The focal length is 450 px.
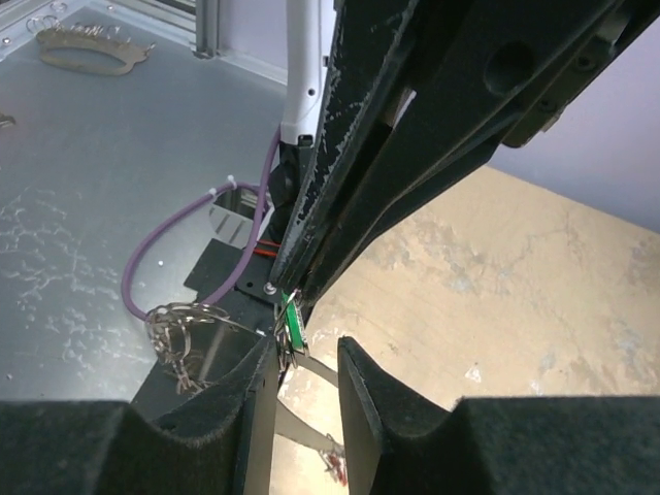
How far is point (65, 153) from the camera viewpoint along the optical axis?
0.512m

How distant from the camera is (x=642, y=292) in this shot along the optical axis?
0.587m

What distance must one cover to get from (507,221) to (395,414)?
58.2cm

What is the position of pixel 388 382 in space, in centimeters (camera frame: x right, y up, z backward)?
(1.3, -3.1, -10.2)

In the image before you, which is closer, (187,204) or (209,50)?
(187,204)

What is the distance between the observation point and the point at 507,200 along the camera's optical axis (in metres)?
0.638

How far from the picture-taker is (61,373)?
37.2cm

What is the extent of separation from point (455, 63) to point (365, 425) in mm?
71

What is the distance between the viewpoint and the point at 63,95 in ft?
1.862

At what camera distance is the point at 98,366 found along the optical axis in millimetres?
383

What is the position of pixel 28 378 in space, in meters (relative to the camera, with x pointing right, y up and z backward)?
(-0.255, -0.111, -0.364)

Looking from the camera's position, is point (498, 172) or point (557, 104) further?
point (498, 172)

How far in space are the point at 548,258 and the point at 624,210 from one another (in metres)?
0.204

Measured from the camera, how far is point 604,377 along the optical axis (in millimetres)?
497

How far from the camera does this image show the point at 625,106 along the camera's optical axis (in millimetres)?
591

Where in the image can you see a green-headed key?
(292, 321)

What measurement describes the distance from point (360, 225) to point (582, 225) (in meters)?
0.632

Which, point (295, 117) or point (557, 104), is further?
point (295, 117)
